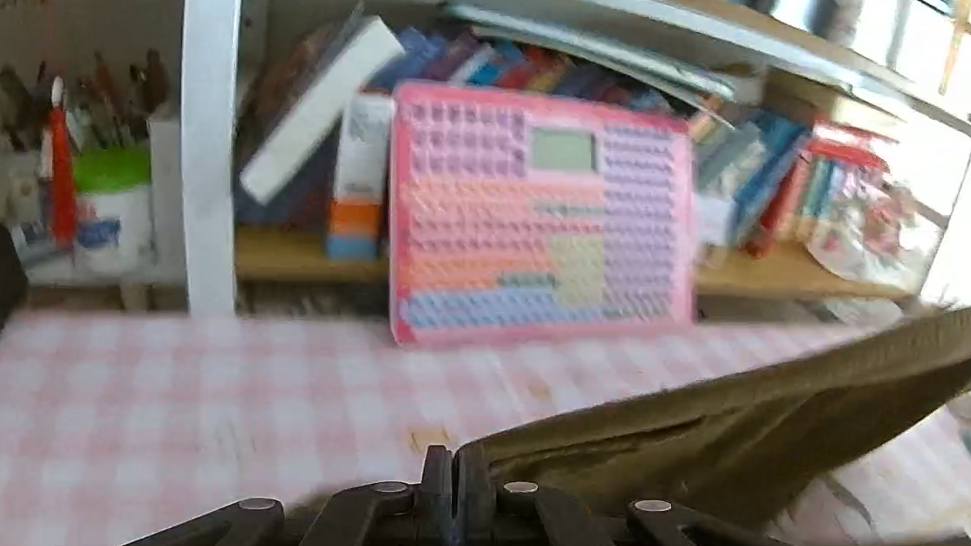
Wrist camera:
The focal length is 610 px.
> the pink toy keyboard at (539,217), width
Probably around 21.0cm.
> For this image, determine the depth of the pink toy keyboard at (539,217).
51.7cm.
